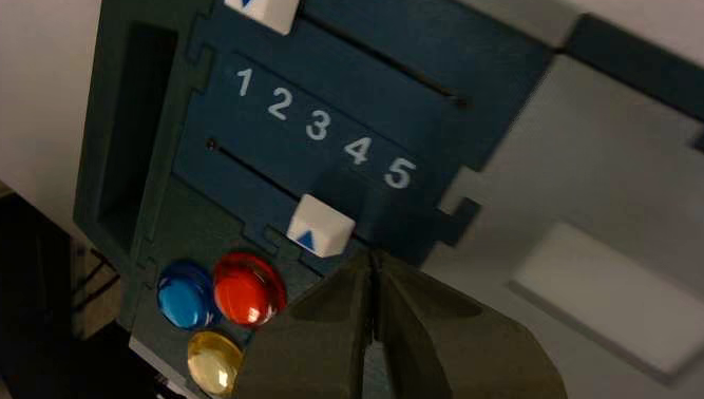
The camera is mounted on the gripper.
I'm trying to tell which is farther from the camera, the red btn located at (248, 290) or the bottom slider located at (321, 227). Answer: the red btn
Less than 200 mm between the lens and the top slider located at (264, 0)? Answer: yes
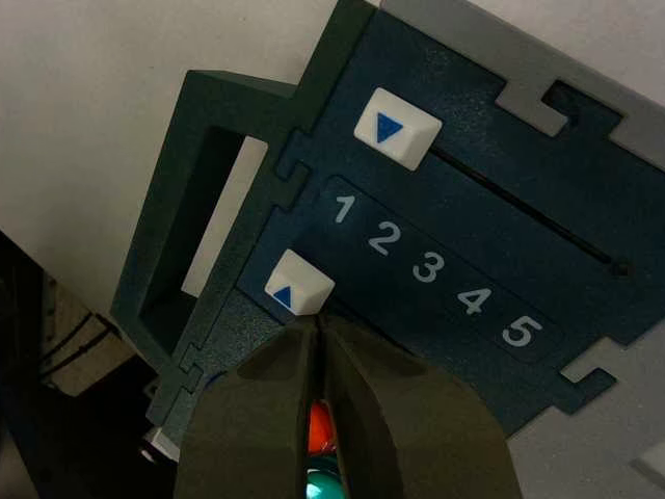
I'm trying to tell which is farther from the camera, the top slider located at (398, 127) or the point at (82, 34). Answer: the point at (82, 34)
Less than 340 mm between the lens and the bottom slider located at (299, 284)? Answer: yes
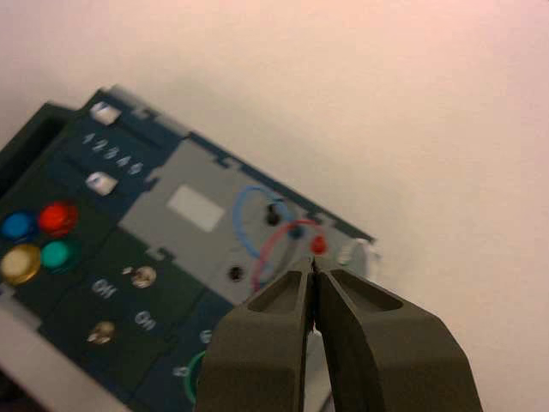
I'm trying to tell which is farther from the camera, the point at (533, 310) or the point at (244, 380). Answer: the point at (533, 310)
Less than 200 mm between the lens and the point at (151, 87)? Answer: no
